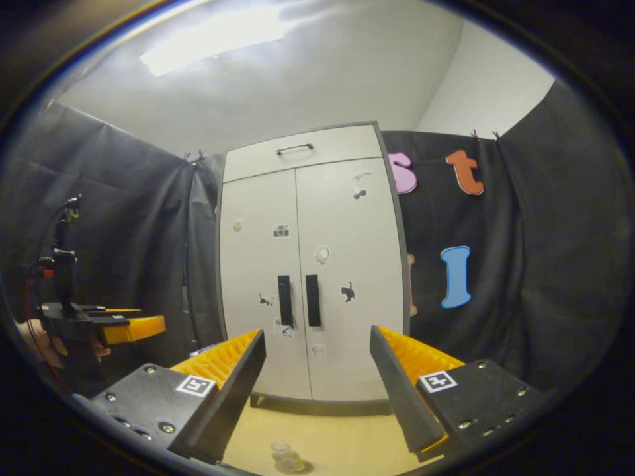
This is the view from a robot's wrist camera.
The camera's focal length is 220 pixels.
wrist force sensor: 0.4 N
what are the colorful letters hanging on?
the black curtain
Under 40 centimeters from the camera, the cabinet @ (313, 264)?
No.
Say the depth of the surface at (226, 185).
63.5 centimeters.
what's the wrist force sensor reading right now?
the wrist force sensor reads 0.4 N.
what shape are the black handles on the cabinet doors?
long upright rectangles
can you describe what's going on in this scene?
a pale two-door cabinet with a drawer on top stands in a space lined with black curtains, with stickers on its doors and colorful letters hanging to its right. two gripper fingers with yellow inner parts reach in from the bottom, and another similar gripper is visible on the left. a bright ceiling light shines overhead.
